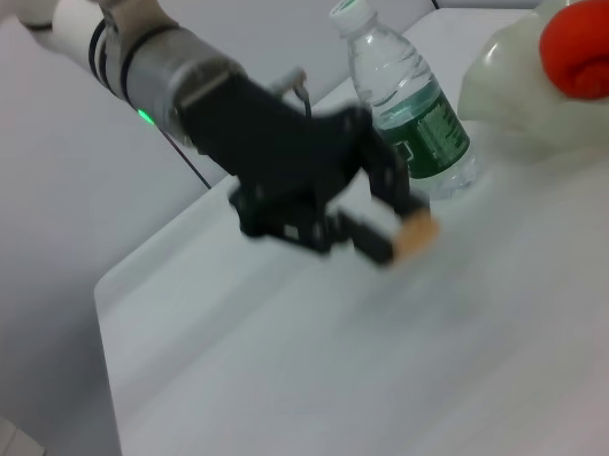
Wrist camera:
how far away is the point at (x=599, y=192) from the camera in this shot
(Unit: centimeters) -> 48.1
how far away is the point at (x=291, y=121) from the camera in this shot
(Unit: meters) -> 0.396
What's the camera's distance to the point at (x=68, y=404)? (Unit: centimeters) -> 98.7
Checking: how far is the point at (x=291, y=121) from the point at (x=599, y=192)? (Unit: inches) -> 9.1
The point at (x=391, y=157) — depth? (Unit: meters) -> 0.402
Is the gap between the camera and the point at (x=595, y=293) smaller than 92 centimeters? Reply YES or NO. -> YES
